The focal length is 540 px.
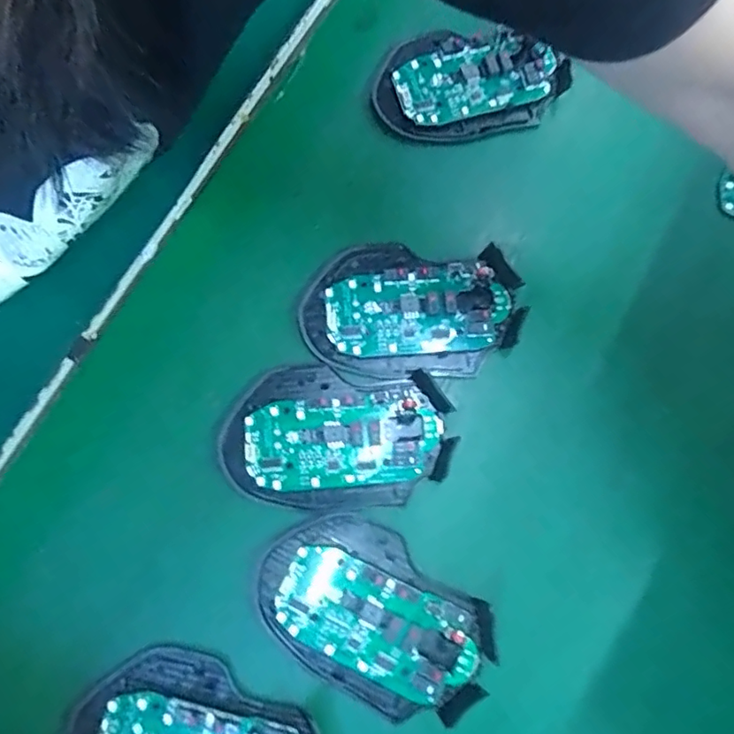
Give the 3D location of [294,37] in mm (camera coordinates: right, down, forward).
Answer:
(-45, -205, 335)

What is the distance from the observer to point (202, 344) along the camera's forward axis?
31.5cm

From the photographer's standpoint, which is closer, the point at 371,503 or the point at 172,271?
the point at 371,503

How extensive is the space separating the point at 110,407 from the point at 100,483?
42 mm

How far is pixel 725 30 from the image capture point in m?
0.16

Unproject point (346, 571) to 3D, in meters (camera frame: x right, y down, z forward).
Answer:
(-0.010, 0.099, 0.258)

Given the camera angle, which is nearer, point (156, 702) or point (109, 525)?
point (156, 702)

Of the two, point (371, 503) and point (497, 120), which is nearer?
point (371, 503)

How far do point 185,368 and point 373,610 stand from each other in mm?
170

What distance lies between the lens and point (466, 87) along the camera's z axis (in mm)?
319

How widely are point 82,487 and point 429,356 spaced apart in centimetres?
19.7

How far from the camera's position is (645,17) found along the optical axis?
148 millimetres

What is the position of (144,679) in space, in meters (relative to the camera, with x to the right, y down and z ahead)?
(-0.105, 0.148, 0.251)

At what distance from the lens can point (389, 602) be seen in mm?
255

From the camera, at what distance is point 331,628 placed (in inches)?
9.97

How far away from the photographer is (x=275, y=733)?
240 millimetres

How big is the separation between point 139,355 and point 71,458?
0.07m

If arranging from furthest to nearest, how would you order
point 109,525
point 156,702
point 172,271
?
1. point 172,271
2. point 109,525
3. point 156,702

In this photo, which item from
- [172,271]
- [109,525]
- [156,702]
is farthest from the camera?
[172,271]

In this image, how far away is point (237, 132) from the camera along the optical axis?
1.068 ft

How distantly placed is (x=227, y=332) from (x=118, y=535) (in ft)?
0.41

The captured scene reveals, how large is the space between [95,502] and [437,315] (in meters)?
0.21

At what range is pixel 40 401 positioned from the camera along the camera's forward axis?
283 mm
